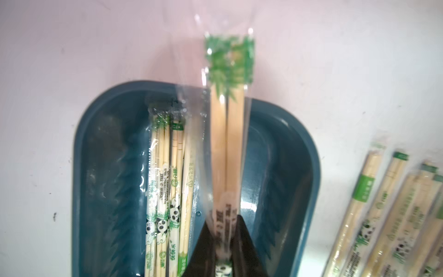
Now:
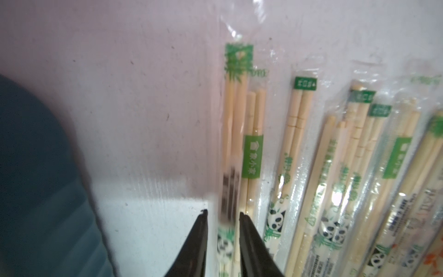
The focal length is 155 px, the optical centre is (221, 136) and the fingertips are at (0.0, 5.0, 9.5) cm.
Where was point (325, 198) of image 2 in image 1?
[403, 224]
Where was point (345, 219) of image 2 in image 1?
[410, 242]
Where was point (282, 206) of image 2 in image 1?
[374, 223]
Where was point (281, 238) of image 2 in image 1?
[368, 246]
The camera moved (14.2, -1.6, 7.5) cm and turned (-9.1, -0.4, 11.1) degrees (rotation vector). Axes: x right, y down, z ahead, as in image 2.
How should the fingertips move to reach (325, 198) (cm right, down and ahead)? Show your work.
In image 1: (403, 224)
Lens distortion: small
Corrected for the turn = (403, 224) rotated by (9.1, 0.4, -11.1) degrees = (406, 161)
Shift in x = 406 - 325 = 81 px
Pixels from centre = 406 - 221 = 185 px
Depth = (focal length * move right - pixels from centre * move ahead) / shift = (155 * 14.2 - 185 * 7.5) / 81 = (2201 - 1387.5) / 81 = 813.5 / 81 = 10.0 cm
Right of the camera ~ 6.7 cm
Down from the camera ~ 3.8 cm
Offset = (right, down, depth) - fingertips = (6.7, 3.8, 10.0) - (0.0, 5.0, 9.5) = (6.7, -1.2, 0.5) cm
Would the fingertips close on that exact spot? no
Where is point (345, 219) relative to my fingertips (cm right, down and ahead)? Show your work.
In image 1: (410, 242)
Lens distortion: small
Corrected for the turn = (410, 242) rotated by (9.1, 0.4, -11.1) degrees = (413, 175)
Shift in x = 413 - 345 = 68 px
Pixels from centre = 413 - 221 = 192 px
Depth = (focal length * move right - pixels from centre * move ahead) / shift = (155 * 14.2 - 192 * 7.5) / 68 = (2201 - 1440) / 68 = 761 / 68 = 11.2 cm
Right of the camera ~ 9.0 cm
Down from the camera ~ 5.7 cm
Offset = (right, down, depth) - fingertips = (9.0, 5.7, 11.2) - (0.0, 5.0, 9.5) = (9.0, 0.7, 1.7) cm
Would the fingertips close on that exact spot? no
